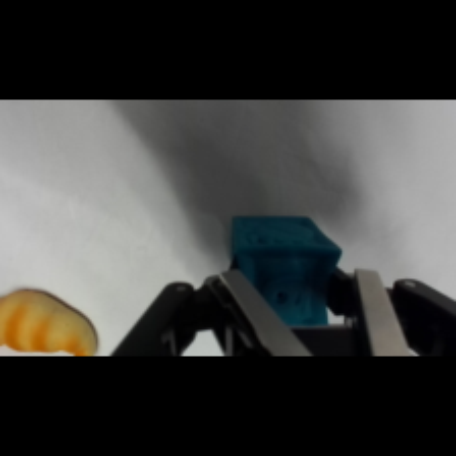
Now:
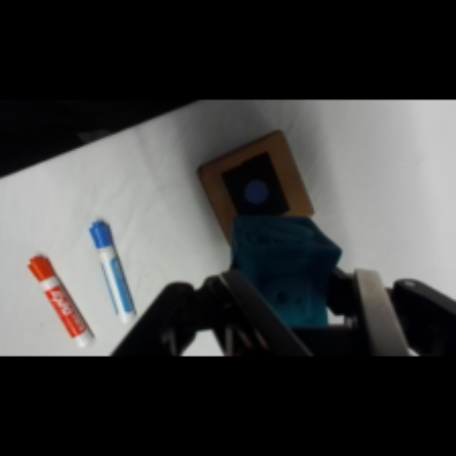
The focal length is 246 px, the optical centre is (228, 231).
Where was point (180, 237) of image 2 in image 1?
out of view
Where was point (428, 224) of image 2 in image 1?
out of view
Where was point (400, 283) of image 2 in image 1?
on the gripper
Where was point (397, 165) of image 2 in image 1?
out of view
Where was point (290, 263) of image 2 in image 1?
moved
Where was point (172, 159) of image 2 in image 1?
out of view
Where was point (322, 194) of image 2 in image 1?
out of view
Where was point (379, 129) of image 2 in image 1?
out of view
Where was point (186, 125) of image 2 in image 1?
out of view
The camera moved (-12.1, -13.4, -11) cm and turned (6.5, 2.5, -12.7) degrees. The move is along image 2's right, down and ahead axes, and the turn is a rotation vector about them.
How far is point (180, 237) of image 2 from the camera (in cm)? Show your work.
Match in image 1: out of view, so can't triangulate
Depth ≈ 28.5 cm
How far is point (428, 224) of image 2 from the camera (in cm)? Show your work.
Match in image 1: out of view, so can't triangulate
Depth ≈ 26.9 cm
